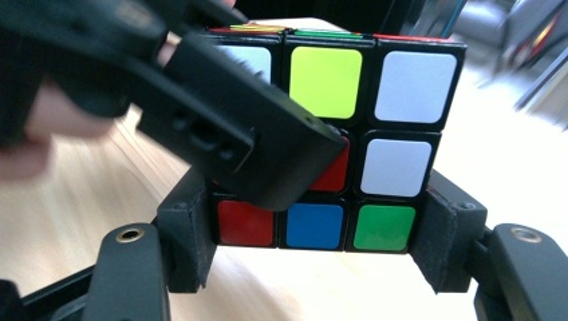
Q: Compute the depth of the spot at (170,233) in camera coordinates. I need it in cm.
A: Close to 6.7 cm.
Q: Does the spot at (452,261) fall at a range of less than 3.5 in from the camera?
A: yep
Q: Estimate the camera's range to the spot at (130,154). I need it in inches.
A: The depth is 8.4 in.
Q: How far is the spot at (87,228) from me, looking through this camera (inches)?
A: Somewhere near 6.5 in.
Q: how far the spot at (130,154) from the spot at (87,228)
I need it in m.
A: About 0.066 m.
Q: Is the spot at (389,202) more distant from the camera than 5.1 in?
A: nope
